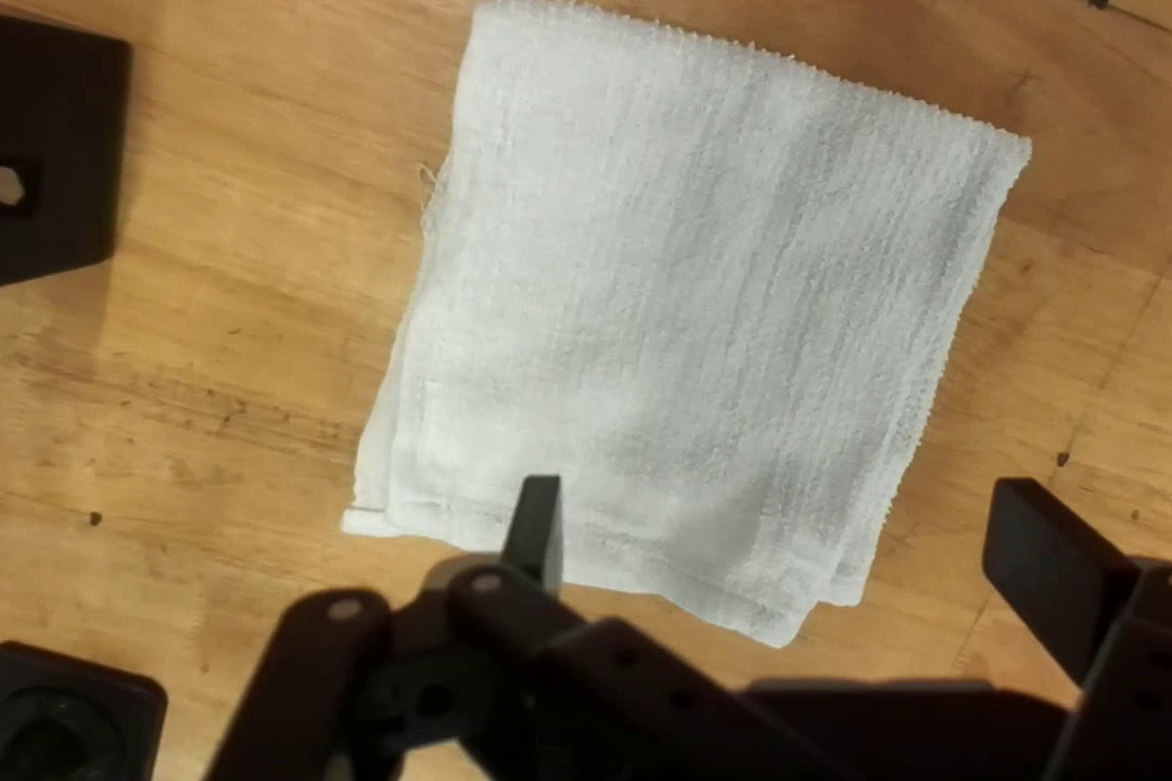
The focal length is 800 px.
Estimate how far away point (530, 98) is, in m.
0.265
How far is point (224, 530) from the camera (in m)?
0.327
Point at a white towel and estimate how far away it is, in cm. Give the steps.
Location: (713, 213)
Endpoints: (617, 588), (760, 52)
Span in the image = √((760 - 617)² + (588 - 52)²) = 555 px
Physical span ≈ 20.6 cm
Depth = focal length · physical span / span in the image = 800 · 20.6 / 555 = 29.7 cm
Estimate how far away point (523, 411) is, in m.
0.298
